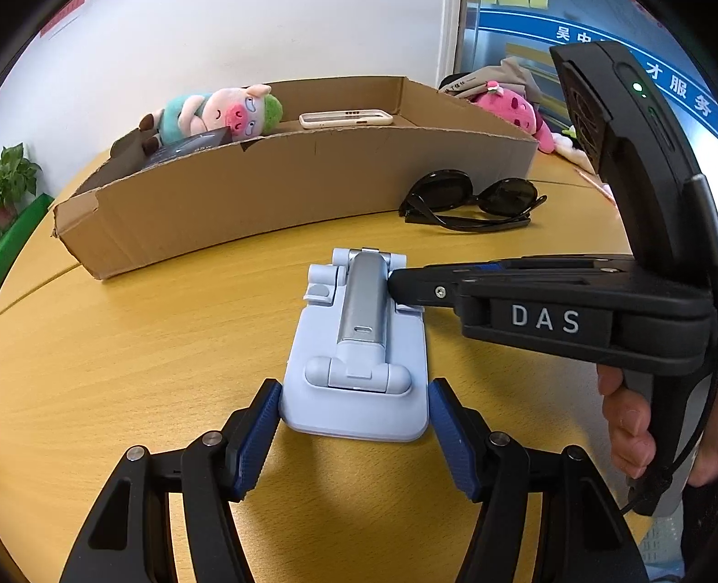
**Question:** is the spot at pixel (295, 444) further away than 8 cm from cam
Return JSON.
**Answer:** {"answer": true}

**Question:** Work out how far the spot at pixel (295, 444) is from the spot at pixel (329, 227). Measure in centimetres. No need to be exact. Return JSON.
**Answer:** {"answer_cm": 16}

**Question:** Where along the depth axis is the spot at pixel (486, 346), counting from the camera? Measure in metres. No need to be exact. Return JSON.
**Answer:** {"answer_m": 0.16}

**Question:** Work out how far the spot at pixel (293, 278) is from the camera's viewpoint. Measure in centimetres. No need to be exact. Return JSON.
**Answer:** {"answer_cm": 18}

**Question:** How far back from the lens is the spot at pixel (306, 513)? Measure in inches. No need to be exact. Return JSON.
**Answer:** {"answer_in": 4}

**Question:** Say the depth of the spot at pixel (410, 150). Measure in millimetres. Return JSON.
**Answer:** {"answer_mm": 183}

